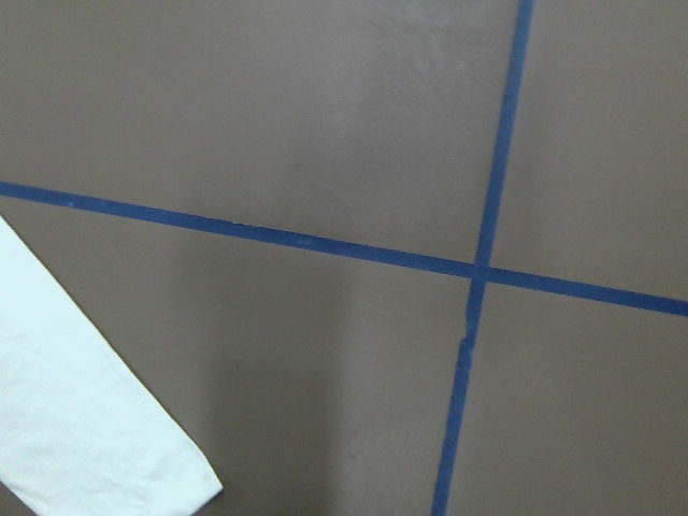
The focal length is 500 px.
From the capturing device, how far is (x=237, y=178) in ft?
1.12

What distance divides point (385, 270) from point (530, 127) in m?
0.14

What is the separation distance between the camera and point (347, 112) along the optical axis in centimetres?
33.8

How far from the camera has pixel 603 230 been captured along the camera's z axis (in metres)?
0.33

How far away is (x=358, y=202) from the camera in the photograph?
0.34 meters

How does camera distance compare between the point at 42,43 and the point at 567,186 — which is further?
the point at 42,43

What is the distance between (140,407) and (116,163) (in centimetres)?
17.1

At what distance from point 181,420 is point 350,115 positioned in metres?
0.24

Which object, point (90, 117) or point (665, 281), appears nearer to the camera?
point (665, 281)

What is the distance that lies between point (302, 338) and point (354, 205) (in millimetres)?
97

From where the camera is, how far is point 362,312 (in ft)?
1.11

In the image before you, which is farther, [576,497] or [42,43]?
[42,43]

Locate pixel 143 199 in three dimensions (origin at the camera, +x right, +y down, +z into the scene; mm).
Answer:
(-141, -40, 346)

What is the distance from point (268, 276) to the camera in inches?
13.44

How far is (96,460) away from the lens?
344 mm

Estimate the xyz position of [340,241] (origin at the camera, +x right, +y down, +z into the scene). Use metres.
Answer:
(-0.004, -0.010, 0.339)

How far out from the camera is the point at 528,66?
331mm

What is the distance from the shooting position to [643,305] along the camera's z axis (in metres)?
0.33

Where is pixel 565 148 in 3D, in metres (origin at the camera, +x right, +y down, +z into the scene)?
(0.146, -0.071, 0.330)

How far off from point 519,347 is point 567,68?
189 mm
